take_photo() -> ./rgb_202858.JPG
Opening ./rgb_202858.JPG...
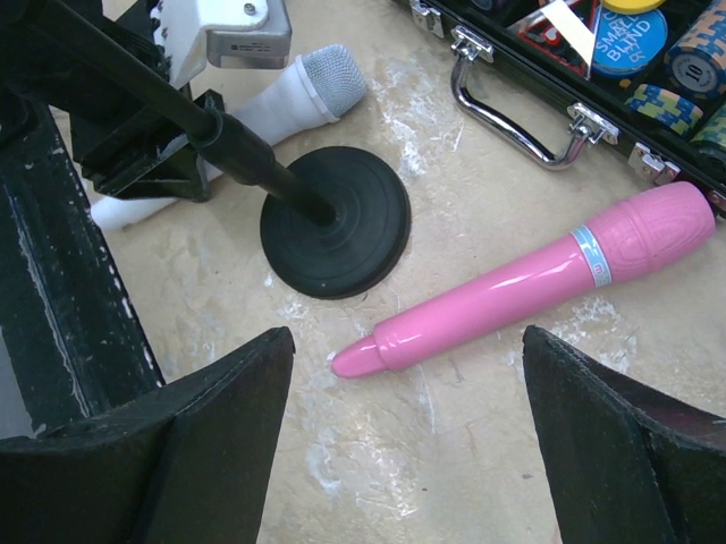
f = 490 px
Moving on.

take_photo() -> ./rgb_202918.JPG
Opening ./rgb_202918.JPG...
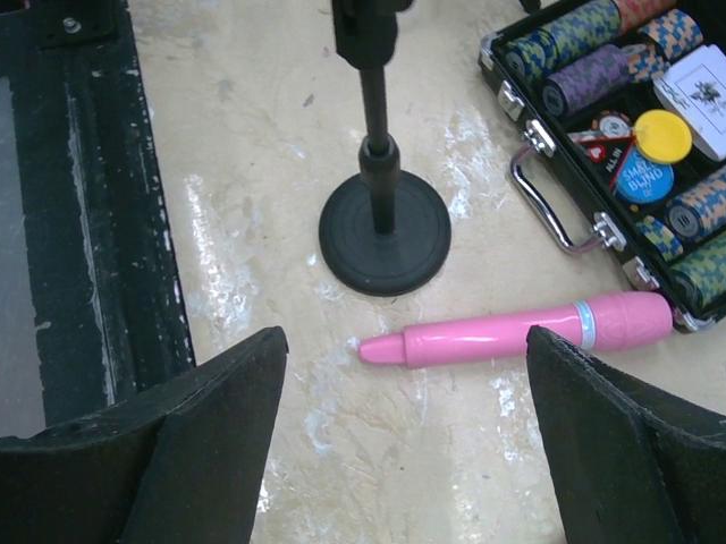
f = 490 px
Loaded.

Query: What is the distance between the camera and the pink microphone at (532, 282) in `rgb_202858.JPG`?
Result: 271 millimeters.
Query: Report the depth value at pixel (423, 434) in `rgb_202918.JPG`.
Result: 373 millimeters.
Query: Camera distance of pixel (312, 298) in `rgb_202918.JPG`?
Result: 406 millimeters.
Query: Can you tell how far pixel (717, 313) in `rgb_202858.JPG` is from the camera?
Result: 266 millimeters.
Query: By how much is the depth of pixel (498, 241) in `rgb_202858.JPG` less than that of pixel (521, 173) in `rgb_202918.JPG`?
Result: 97 millimeters.
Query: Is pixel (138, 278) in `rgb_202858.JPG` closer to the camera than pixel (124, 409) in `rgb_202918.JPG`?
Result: No.
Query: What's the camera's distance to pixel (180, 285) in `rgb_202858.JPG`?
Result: 390 millimeters.
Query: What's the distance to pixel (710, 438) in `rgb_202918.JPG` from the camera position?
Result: 65 millimeters.
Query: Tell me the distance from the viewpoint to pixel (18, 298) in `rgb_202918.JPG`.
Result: 414 millimeters.
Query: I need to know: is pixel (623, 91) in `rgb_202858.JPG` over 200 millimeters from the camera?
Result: Yes.
